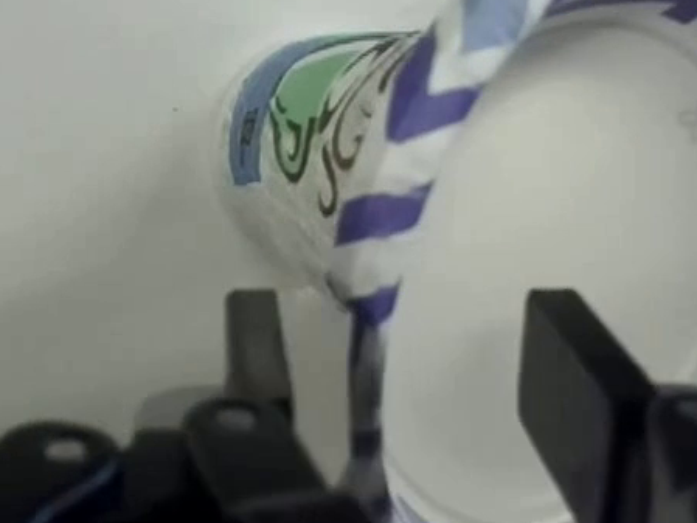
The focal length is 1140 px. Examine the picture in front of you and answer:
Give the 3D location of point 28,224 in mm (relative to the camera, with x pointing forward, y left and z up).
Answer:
(283, 82, 9)

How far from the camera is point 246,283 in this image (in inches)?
12.66

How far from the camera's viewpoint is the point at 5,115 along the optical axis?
0.27 meters

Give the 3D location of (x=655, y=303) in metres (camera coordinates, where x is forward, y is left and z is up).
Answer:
(0.245, -0.062, -0.008)

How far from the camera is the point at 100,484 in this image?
113 mm

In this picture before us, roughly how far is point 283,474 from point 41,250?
0.19 m

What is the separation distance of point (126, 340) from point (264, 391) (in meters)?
0.18

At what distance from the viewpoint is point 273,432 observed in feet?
0.41

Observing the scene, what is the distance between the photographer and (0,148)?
27.4 centimetres

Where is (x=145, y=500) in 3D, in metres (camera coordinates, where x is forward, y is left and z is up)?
(0.119, 0.021, -0.025)

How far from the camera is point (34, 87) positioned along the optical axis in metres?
0.27

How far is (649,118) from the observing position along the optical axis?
0.717 feet

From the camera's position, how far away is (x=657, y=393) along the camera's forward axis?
139mm

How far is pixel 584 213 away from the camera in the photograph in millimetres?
229
